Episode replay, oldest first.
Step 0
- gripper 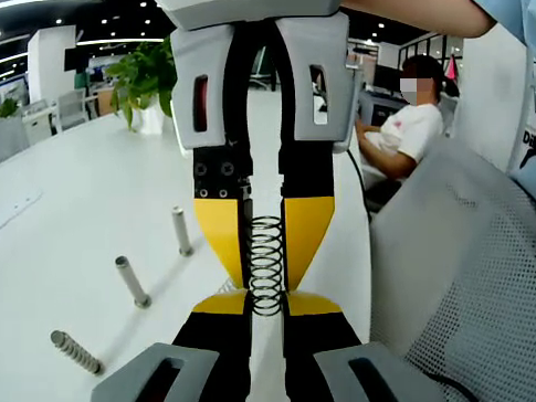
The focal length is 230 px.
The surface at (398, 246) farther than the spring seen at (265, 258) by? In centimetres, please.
Behind the spring seen at (265, 258), at a greater camera distance, sits the surface at (398, 246), by 12.3 centimeters.

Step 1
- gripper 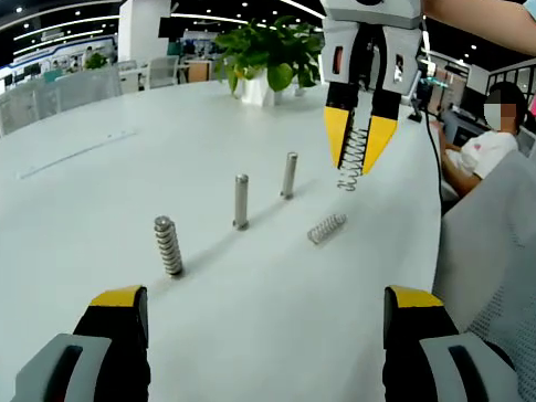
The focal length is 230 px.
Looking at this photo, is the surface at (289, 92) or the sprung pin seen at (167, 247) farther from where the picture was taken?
As for the surface at (289, 92) and the sprung pin seen at (167, 247), the farther away is the surface at (289, 92).

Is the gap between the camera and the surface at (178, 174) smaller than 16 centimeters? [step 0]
No.

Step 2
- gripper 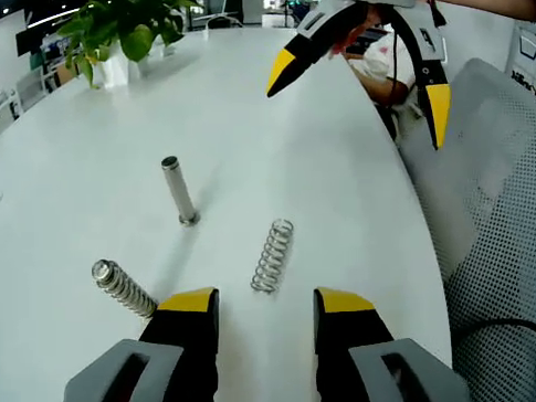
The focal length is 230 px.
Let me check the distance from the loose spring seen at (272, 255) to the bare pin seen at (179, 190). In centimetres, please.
In the real scene, the loose spring seen at (272, 255) and the bare pin seen at (179, 190) are separated by 7.7 centimeters, point to point.

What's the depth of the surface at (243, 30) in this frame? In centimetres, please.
Relative to the camera, the surface at (243, 30) sits at a depth of 118.8 centimeters.

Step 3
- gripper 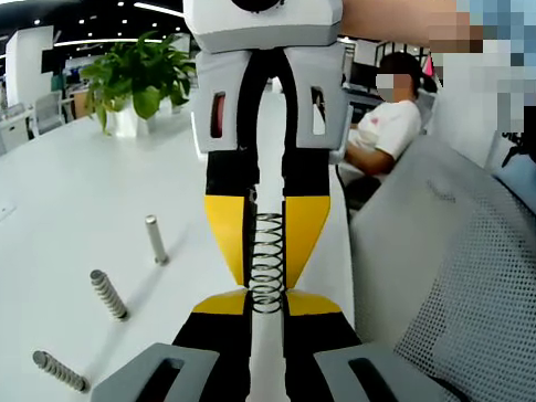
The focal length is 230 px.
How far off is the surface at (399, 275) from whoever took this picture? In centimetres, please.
The range from the camera to the surface at (399, 275) is 19.6 centimeters.

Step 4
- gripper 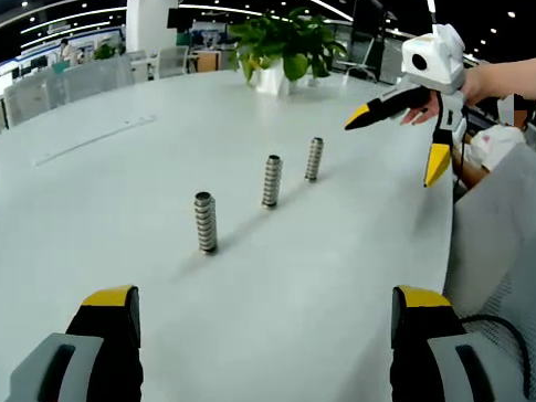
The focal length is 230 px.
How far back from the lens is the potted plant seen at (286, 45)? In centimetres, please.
The camera is separated from the potted plant seen at (286, 45) by 54.3 centimeters.

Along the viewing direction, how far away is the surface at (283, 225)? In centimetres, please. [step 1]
The surface at (283, 225) is at a depth of 24.7 centimeters.

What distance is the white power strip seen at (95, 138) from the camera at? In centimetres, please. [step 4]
The estimated depth of the white power strip seen at (95, 138) from the camera is 36.1 centimeters.

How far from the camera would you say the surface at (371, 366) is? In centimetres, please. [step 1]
Seen from the camera, the surface at (371, 366) lies at a depth of 12.4 centimeters.

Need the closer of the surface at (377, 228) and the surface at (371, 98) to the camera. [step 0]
Looking at the surface at (377, 228) and the surface at (371, 98), the camera sits closer to the surface at (377, 228).

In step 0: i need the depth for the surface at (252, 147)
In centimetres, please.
The surface at (252, 147) is at a depth of 53.8 centimeters.

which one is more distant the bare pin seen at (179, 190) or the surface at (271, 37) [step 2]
Of the bare pin seen at (179, 190) and the surface at (271, 37), the one farther from the camera is the surface at (271, 37).

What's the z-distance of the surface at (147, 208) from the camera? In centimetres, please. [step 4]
The distance between the lens and the surface at (147, 208) is 22.7 centimeters.

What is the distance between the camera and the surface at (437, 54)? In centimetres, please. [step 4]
Measured from the camera, the surface at (437, 54) is 16.9 centimeters away.

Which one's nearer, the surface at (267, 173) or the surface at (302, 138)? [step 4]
For the surface at (267, 173) versus the surface at (302, 138), closer to the camera is the surface at (267, 173).

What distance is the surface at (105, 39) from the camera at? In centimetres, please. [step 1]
From where the picture was taken, the surface at (105, 39) is about 345.7 centimeters away.

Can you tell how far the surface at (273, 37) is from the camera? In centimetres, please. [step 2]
The surface at (273, 37) lies at roughly 87.9 centimeters from the camera.

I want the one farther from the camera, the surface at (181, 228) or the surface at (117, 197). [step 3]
Between the surface at (181, 228) and the surface at (117, 197), the one lying at greater depth is the surface at (117, 197).

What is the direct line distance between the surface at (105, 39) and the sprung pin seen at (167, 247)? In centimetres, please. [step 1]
A straight line from the surface at (105, 39) to the sprung pin seen at (167, 247) would be 622.2 centimeters long.

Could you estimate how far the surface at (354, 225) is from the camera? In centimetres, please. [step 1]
The surface at (354, 225) lies at roughly 25.6 centimeters from the camera.

